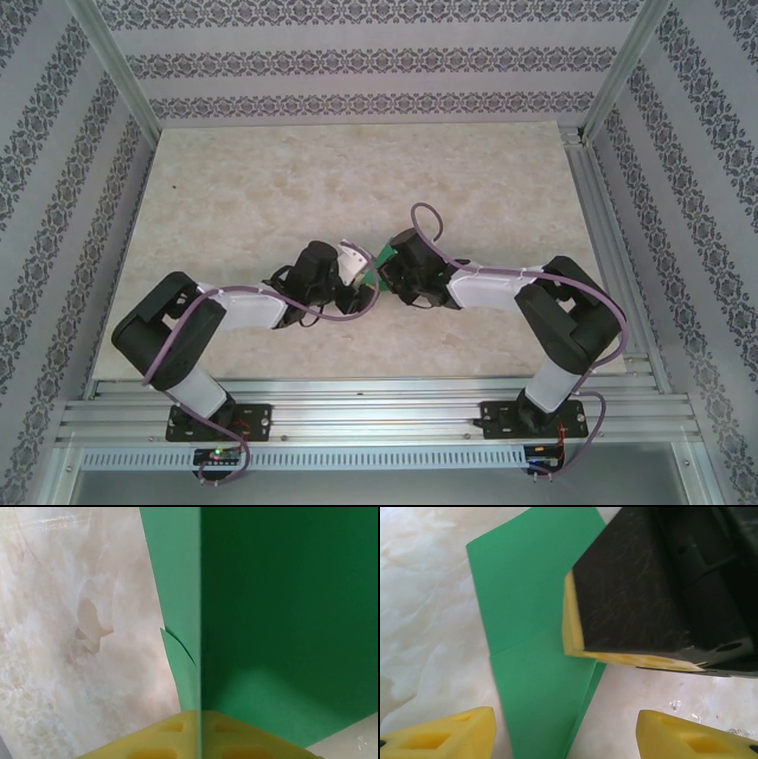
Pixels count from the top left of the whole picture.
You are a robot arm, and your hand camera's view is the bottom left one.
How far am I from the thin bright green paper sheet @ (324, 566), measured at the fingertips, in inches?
2.2
